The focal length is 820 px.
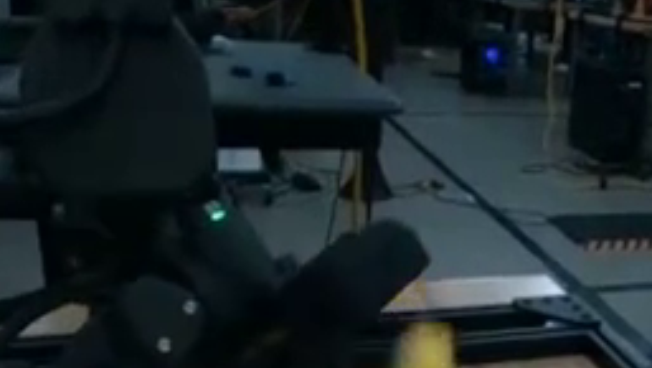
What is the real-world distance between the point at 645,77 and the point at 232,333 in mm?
4668

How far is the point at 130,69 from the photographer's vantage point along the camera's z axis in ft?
0.959

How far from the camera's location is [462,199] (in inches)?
153.32

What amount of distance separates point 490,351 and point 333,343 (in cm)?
36.5

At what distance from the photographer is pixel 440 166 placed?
14.311 ft

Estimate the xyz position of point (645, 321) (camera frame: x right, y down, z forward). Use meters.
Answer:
(1.072, 0.453, 2.619)

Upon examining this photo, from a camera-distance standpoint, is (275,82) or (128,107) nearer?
(128,107)

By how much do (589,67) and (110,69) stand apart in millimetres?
4757

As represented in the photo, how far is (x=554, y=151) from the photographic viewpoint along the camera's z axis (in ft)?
15.921

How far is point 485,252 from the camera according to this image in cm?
324.2

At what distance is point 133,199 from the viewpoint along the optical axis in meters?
0.297

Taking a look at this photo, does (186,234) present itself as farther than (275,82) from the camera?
No

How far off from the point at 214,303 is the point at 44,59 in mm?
99

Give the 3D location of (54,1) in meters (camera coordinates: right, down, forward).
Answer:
(-0.085, -0.057, 0.292)

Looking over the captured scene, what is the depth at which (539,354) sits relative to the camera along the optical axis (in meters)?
0.653

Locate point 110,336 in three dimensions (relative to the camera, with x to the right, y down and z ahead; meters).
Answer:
(-0.075, 0.055, 0.305)

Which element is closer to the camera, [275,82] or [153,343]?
[153,343]

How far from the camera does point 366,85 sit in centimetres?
108.3

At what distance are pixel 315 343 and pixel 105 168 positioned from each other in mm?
96

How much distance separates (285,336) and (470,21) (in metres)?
5.736

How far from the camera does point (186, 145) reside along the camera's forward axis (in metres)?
0.295
